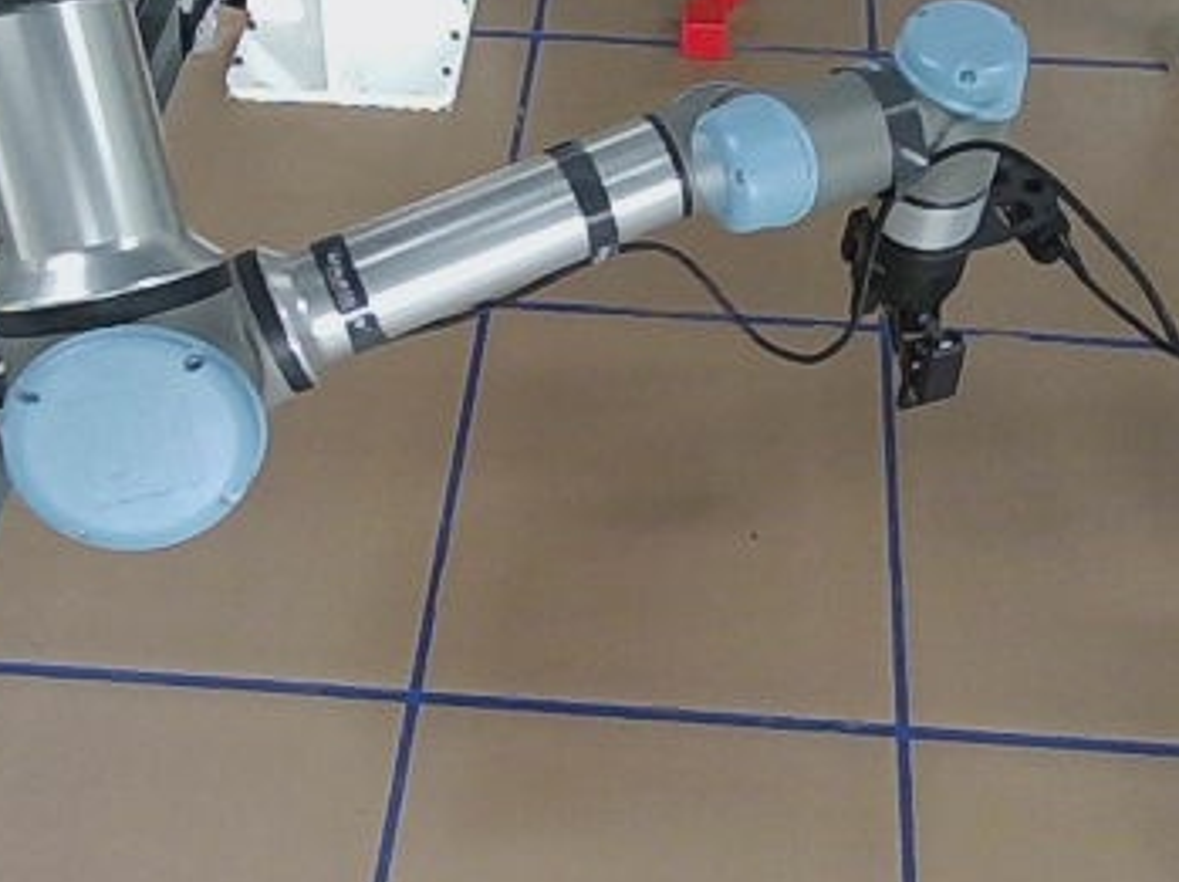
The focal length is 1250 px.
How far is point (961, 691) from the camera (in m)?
1.029
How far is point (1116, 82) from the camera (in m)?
1.443
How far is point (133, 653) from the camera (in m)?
1.042
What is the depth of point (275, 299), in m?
0.748
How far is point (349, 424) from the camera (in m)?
1.173
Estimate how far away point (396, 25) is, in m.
1.422
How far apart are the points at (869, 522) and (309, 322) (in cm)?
56.6
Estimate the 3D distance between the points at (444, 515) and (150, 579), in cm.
25.7
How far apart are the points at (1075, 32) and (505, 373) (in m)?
0.818
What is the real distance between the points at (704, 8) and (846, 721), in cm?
82.1
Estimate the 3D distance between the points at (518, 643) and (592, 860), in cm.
18.4
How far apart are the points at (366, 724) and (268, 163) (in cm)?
64.6
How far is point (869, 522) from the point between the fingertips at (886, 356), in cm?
20.3
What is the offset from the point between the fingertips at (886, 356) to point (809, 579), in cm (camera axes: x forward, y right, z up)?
10.7, -4.7, -19.5
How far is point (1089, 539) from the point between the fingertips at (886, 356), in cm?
29.2
